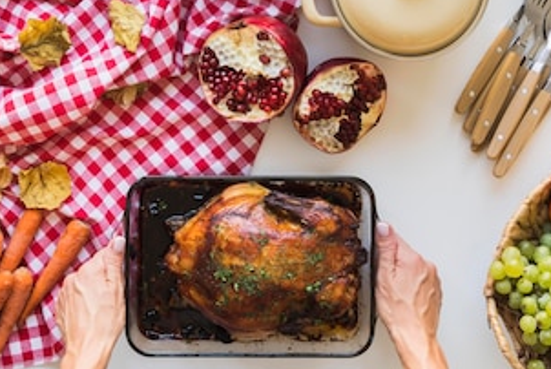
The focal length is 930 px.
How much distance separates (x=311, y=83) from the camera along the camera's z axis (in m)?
1.30

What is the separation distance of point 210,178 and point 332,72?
228 millimetres

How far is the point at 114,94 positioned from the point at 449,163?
1.68 feet

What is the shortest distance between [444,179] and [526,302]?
0.22m

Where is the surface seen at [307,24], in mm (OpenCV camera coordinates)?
(47, -235, 1374)

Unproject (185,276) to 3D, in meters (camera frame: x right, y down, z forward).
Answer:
(-0.13, 0.13, 1.31)

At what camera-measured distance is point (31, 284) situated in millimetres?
1400

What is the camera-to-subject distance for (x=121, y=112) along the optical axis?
4.55 ft

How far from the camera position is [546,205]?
4.41ft

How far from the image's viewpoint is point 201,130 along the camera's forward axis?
4.56 feet

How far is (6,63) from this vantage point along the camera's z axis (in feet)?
4.53

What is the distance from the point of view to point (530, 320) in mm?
1292

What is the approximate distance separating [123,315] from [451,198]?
51cm

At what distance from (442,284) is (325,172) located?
0.24 meters

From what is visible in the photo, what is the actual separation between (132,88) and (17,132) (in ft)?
0.59

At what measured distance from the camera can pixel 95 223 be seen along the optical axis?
1.41m

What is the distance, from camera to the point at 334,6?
1246 mm

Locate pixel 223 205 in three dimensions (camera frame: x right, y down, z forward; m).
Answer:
(-0.07, 0.03, 1.30)
